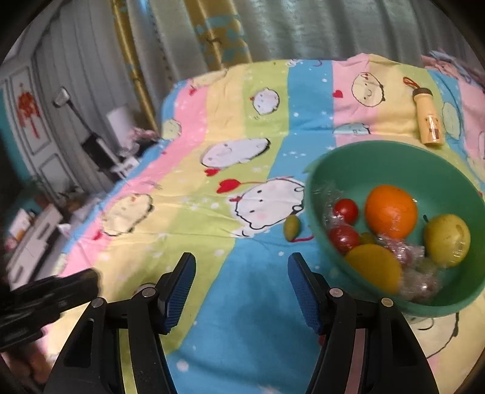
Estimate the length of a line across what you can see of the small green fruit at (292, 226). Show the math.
True span ≈ 3.1 cm
Edges: (292, 214), (292, 241)
Span in pixels = 241 − 214 = 27 px
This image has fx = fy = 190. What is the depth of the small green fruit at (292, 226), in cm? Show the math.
Distance from the camera = focal length × true span / span in pixels = 190 × 3.1 / 27 = 21.8 cm
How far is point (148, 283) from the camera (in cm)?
19.9
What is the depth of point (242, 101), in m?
0.462
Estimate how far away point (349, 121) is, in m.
0.372
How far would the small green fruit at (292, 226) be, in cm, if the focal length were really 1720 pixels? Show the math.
Distance from the camera = focal length × true span / span in pixels = 1720 × 3.1 / 27 = 197.5 cm
